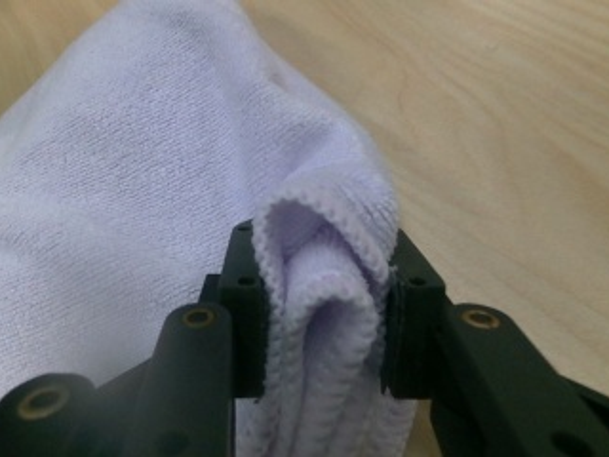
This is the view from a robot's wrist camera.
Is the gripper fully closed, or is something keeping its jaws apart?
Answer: It is closed around a bunched-up fold of cloth, which keeps the jaws from meeting.
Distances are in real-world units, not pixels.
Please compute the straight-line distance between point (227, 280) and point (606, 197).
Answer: About 0.102 m.
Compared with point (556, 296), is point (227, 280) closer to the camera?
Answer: Yes.
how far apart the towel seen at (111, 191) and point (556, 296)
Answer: About 0.128 m.
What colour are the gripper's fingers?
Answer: Black, with brass-coloured rings
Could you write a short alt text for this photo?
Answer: A robot gripper pinches the edge of a pale lavender cloth on a light wooden surface.
